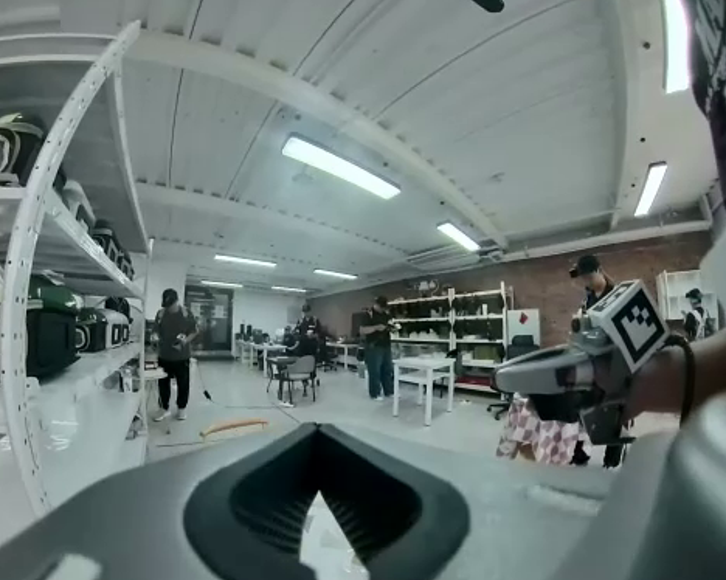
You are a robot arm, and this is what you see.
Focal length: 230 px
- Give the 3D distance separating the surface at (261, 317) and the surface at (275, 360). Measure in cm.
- 169.1 centimeters
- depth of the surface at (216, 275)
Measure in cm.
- 451.0 centimeters
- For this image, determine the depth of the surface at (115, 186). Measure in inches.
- 26.1 inches
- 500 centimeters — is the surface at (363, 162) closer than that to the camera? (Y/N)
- Y
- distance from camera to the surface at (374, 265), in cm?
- 545.1 centimeters
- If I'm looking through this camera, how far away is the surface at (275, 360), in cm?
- 339.4 centimeters
